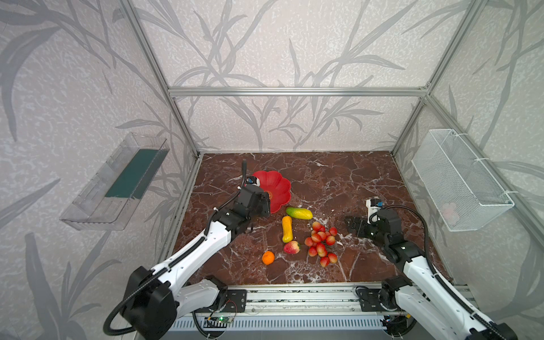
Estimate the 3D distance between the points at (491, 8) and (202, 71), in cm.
107.3
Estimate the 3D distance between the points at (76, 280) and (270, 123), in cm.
93.1
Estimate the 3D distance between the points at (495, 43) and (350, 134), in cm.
63.9
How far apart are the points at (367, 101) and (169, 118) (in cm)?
97.9
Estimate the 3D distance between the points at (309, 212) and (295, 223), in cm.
8.3
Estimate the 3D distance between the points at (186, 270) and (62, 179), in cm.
41.2
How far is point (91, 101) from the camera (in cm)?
61.2
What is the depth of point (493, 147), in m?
0.694
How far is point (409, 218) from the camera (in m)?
0.977
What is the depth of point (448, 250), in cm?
88.1
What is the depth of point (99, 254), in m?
0.646
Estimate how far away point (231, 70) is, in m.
0.908
